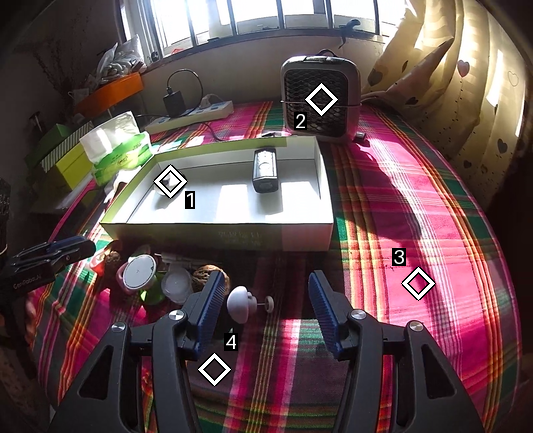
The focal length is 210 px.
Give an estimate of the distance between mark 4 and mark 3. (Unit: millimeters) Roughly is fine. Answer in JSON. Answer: {"value_mm": 171}
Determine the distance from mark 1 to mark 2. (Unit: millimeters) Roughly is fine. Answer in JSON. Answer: {"value_mm": 231}
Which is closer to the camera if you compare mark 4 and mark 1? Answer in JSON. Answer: {"value": "mark 4"}
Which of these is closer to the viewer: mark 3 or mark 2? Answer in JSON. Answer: {"value": "mark 3"}
